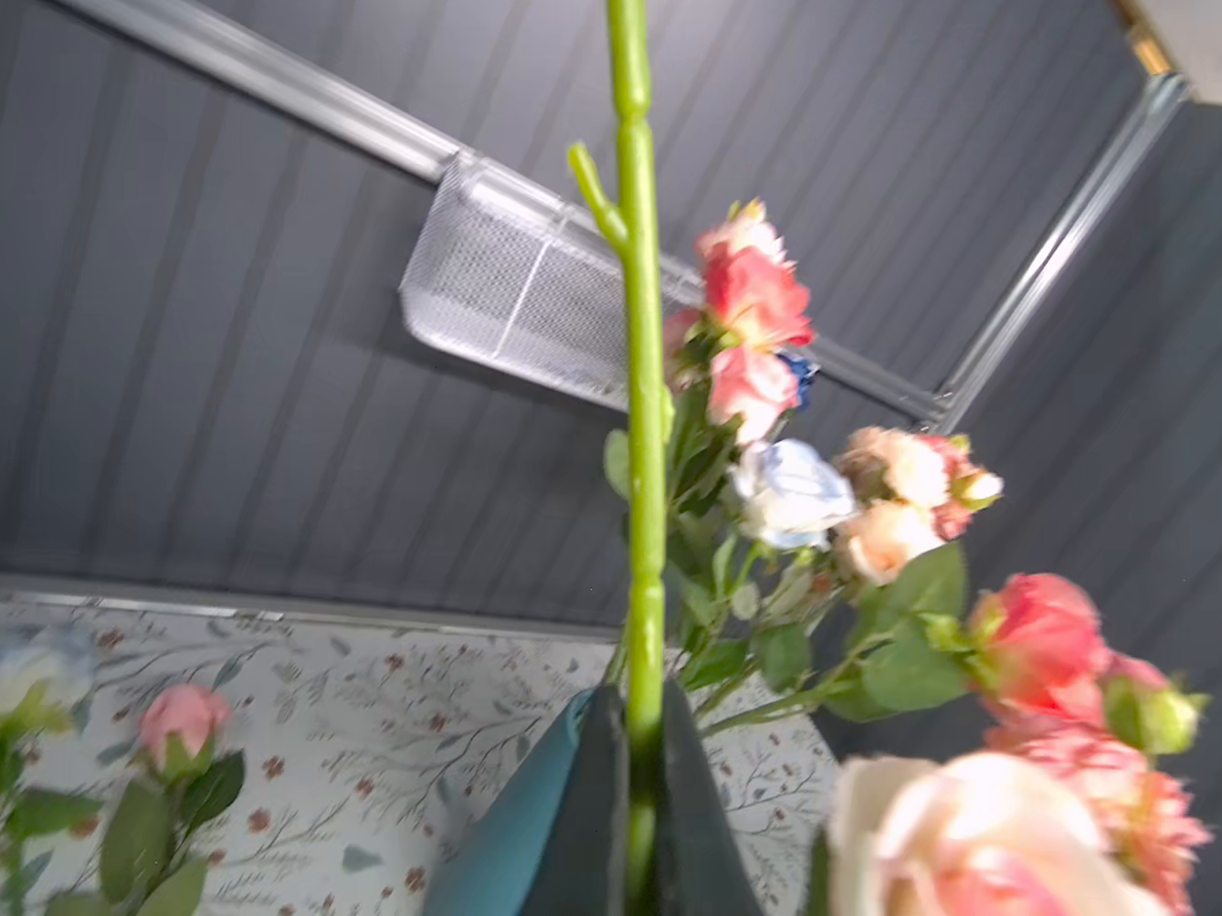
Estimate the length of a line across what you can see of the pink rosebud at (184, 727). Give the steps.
Actual span: about 5.1 cm
Endpoints: (154, 700), (205, 746)
Span in pixels = sqrt((205 - 154)^2 + (746 - 700)^2) = 69 px
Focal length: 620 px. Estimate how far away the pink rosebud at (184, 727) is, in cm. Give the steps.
Depth = focal length * actual span / span in pixels = 620 * 5.1 / 69 = 45.8 cm
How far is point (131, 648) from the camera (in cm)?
52.0
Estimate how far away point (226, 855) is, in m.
0.441
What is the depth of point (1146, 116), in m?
0.794
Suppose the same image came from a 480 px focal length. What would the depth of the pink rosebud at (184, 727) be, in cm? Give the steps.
Depth = focal length * actual span / span in pixels = 480 * 5.1 / 69 = 35.5 cm
